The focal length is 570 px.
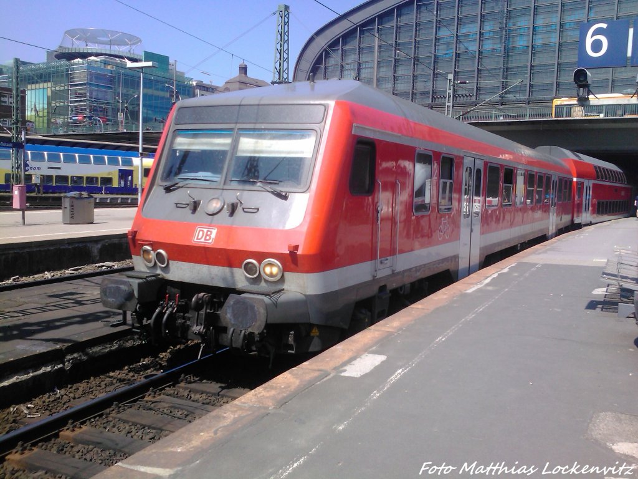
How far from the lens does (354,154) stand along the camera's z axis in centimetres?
604

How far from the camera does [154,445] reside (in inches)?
149

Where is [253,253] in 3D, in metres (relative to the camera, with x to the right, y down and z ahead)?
(-0.65, 0.14, 5.65)

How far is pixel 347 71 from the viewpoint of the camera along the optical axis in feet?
213

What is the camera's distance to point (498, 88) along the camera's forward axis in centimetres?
6062

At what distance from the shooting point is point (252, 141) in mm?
6199

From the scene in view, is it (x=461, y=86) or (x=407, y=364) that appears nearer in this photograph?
(x=407, y=364)

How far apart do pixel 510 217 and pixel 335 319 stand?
28.4ft

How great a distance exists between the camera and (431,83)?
6169 centimetres

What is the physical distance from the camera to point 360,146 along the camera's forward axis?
20.4 ft

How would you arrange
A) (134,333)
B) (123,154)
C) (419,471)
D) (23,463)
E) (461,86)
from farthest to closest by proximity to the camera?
(461,86)
(123,154)
(134,333)
(23,463)
(419,471)

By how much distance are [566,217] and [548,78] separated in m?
40.7

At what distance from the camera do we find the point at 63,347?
6.69 metres

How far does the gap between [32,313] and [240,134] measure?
455 cm

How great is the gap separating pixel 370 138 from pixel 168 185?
2.36 m

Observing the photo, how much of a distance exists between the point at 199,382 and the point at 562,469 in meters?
4.34

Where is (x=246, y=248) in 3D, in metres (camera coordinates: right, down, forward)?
(-0.72, 0.09, 5.68)

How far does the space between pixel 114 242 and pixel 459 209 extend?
9618 mm

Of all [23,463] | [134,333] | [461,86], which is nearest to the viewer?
[23,463]

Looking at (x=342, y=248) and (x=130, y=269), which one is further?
(x=130, y=269)

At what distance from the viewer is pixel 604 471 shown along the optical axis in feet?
11.1

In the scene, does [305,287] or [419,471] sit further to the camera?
[305,287]

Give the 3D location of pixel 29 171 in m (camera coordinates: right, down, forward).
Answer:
(-18.91, -4.42, 37.22)
